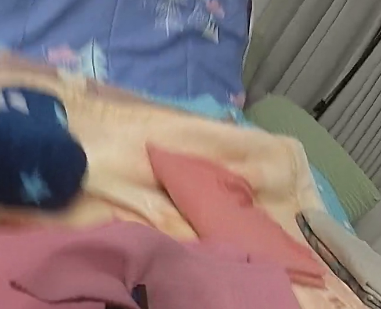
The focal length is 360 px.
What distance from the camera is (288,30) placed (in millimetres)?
1451

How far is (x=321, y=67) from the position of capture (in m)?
1.33

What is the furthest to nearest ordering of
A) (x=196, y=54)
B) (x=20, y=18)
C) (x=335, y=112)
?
(x=335, y=112) → (x=196, y=54) → (x=20, y=18)

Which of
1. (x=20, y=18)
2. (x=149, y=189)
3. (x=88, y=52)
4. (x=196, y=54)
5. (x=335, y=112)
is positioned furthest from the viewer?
(x=335, y=112)

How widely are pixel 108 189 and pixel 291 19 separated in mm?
1347

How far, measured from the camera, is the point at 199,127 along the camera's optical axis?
664mm

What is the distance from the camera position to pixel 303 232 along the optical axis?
689 mm

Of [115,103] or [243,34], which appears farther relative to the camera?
[243,34]

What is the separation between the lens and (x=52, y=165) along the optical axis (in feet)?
0.91

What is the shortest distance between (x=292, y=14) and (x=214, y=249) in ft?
4.49

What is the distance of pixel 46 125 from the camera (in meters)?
0.29

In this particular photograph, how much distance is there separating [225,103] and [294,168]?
0.42 m

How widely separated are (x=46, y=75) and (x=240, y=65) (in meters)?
0.81

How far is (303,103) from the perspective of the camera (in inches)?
53.89

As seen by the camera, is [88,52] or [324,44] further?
[324,44]

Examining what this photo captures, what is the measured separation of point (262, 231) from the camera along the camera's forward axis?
0.45 meters

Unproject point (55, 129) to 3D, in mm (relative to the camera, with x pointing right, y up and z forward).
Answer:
(-116, 24, 291)

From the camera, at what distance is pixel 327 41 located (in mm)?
1307

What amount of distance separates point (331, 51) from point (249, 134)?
0.81 m

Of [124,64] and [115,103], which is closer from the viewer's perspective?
[115,103]

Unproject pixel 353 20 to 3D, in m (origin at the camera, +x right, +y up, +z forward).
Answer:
(0.661, 0.541, 1.233)

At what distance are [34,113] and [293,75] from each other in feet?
4.19

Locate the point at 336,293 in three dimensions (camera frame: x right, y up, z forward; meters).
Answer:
(0.213, -0.184, 0.439)
